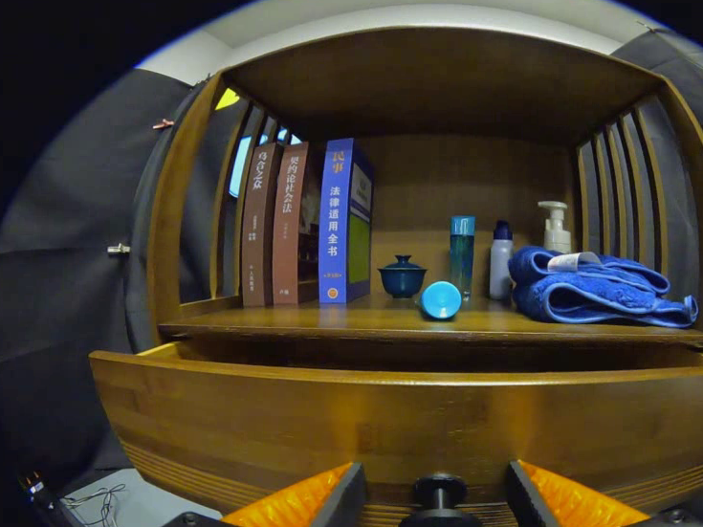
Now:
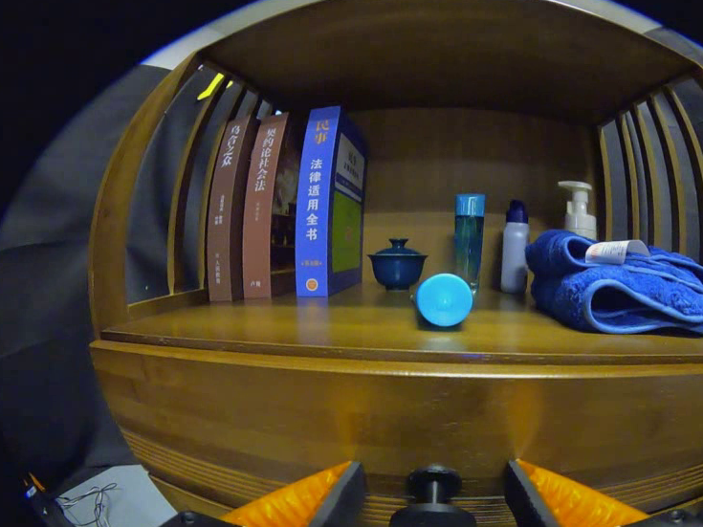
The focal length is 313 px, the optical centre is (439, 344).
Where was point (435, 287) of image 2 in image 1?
[433, 293]
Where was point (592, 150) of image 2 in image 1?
[571, 171]
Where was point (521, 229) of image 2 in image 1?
[506, 245]
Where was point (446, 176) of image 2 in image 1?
[443, 199]
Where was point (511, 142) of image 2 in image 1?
[498, 166]
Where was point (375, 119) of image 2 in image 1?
[382, 147]
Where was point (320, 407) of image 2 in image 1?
moved
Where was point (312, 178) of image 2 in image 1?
[332, 203]
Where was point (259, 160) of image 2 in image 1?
[285, 185]
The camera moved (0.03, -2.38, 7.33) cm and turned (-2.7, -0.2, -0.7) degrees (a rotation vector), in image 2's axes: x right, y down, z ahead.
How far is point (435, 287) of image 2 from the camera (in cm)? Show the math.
In image 1: (433, 293)
Lens distortion: too large to triangulate
Depth ≈ 17.0 cm
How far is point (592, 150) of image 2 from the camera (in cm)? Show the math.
In image 1: (571, 171)
Lens distortion: too large to triangulate
Depth ≈ 39.1 cm
